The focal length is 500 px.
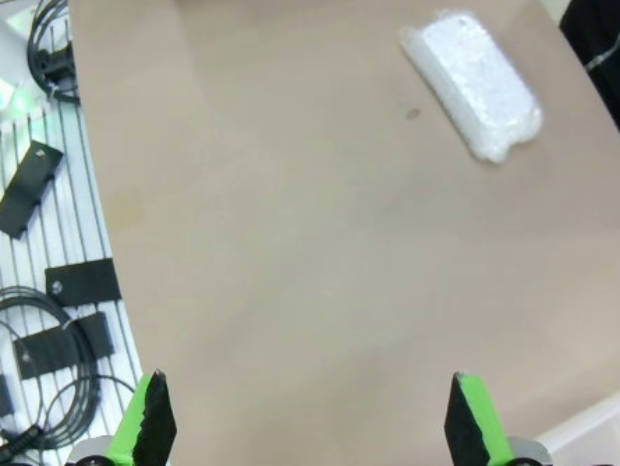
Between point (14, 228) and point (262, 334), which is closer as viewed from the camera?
point (262, 334)

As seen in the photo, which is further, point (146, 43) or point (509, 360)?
point (146, 43)

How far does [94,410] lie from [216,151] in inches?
15.02

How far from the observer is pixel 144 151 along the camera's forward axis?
0.537 metres

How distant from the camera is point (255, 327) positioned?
19.05 inches

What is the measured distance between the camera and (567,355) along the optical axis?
1.515ft

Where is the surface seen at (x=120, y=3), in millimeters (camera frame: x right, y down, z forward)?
(-251, -310, 597)

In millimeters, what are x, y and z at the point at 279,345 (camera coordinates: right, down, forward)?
(-29, 108, 478)

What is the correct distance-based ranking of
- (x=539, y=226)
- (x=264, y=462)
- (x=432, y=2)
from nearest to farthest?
(x=264, y=462) < (x=539, y=226) < (x=432, y=2)

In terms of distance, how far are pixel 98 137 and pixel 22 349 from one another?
0.326 meters

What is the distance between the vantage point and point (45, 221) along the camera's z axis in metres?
0.680

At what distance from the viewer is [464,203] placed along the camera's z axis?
0.506 metres

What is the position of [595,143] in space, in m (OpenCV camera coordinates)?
(0.334, -0.105, 0.518)

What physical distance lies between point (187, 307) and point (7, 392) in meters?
0.365

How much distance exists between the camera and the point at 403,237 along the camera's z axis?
500 millimetres

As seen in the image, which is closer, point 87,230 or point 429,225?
point 429,225

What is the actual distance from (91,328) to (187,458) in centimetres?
26.1

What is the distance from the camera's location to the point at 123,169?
53.3cm

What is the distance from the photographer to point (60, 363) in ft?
1.998

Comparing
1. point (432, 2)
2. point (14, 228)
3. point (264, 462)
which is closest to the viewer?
point (264, 462)

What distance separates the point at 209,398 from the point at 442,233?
283 millimetres

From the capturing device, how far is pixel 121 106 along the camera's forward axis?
554 millimetres

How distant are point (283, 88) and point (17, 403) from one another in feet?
1.844
